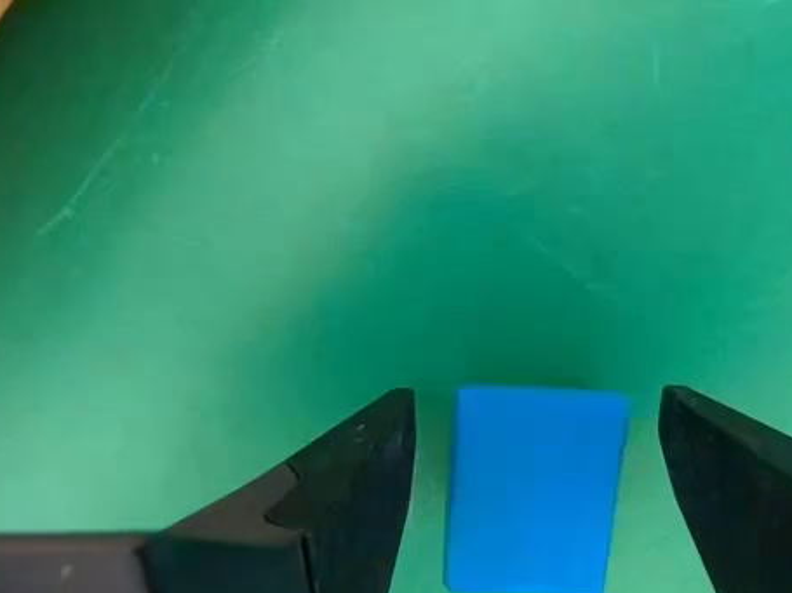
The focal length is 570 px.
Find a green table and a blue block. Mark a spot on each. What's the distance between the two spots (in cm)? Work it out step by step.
Green table: at (442, 174), depth ≈ 10.4 cm
Blue block: at (535, 491), depth ≈ 9.4 cm
Difference in the image plane ≈ 5.7 cm
Depth difference = 10.4 − 9.4 = 1.0 cm
Total distance = √(difference in the image plane² + depth difference²) = √(5.7² + 1.0²) = 5.8 cm
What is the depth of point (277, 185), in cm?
10.2
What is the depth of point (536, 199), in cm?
10.5
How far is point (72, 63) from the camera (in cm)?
9.6
